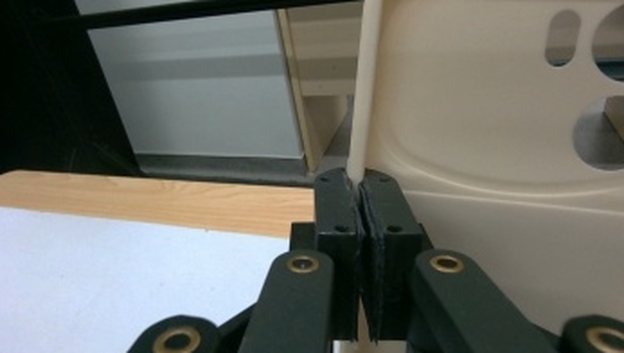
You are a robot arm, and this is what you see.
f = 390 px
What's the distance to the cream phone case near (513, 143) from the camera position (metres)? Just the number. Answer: 0.130
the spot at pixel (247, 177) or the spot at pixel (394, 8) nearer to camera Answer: spot at pixel (394, 8)
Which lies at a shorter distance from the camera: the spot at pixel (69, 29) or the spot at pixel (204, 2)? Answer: spot at pixel (204, 2)
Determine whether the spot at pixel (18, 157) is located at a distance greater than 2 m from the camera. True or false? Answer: false
